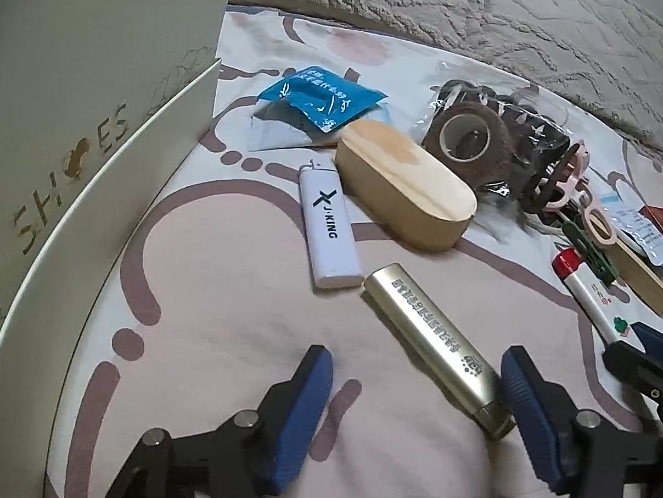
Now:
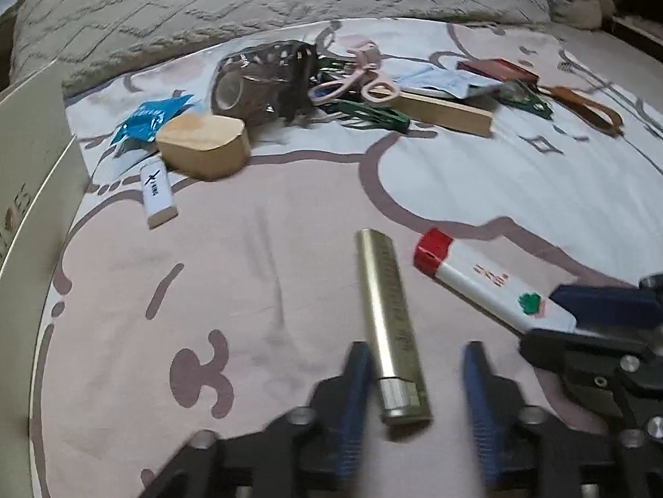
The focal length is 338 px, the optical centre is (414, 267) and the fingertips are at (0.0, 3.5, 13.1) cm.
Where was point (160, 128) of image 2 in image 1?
[346, 124]
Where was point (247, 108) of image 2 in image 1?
[482, 178]
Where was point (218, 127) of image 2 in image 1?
[440, 181]
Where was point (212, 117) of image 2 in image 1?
[426, 156]
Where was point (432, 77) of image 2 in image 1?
[625, 217]
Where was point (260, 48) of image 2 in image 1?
[502, 100]
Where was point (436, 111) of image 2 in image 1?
[632, 269]
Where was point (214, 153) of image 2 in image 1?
[437, 223]
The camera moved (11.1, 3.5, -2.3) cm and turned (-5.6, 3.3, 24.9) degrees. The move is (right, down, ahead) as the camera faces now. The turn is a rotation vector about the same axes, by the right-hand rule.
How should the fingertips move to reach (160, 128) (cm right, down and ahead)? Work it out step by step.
Same point in image 1: (346, 124)
Lens distortion: too large to triangulate
Depth by eye: about 18.3 cm
Right of the camera: about -18.9 cm
Down from the camera: about -10.3 cm
From the fingertips = (right, down, depth) - fingertips = (-18.9, -10.3, 18.3) - (0.0, 3.5, 13.1) = (-18.9, -13.8, 5.2) cm
Between the fingers? no
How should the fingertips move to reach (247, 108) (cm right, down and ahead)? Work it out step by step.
Same point in image 1: (482, 178)
Lens distortion: too large to triangulate
Depth by eye: about 19.1 cm
Right of the camera: about -11.3 cm
Down from the camera: about -10.7 cm
From the fingertips = (right, down, depth) - fingertips = (-11.3, -10.7, 19.1) - (0.0, 3.5, 13.1) = (-11.3, -14.2, 6.0) cm
Between the fingers? no
